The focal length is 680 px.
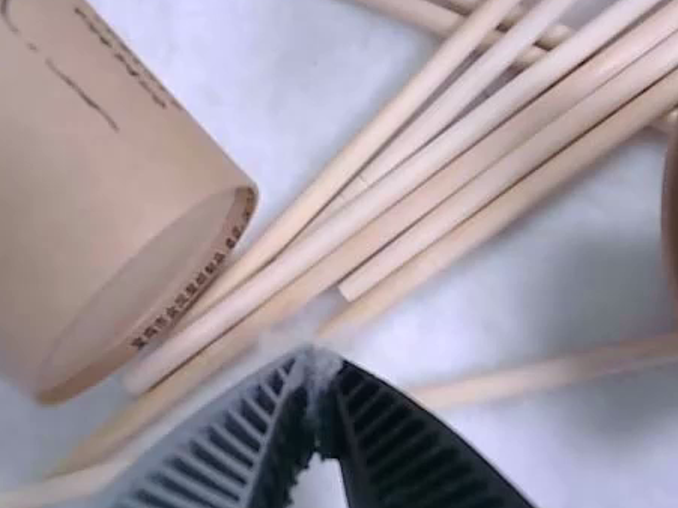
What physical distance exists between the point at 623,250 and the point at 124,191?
9.5cm

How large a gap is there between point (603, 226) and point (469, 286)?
1.16 inches

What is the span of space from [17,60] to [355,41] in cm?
7.4

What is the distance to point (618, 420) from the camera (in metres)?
0.13

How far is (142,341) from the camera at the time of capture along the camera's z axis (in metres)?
0.14

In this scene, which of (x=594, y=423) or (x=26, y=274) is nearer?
(x=26, y=274)

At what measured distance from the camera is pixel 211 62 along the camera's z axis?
15.4 centimetres

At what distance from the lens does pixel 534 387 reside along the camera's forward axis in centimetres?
13.2

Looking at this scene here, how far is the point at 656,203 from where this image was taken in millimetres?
135

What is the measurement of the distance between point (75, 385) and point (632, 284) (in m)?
0.11

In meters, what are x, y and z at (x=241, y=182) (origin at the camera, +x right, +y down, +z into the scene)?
(-0.017, -0.012, 0.116)

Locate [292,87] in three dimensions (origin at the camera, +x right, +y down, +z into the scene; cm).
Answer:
(-1.0, -3.7, 15.1)

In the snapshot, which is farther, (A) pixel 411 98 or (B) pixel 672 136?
(A) pixel 411 98

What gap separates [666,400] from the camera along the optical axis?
130 mm

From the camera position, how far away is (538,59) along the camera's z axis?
5.50 inches

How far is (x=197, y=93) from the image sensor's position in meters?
0.15

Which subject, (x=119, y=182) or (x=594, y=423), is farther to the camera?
(x=594, y=423)

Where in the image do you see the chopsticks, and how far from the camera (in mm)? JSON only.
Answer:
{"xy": [522, 107], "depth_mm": 134}
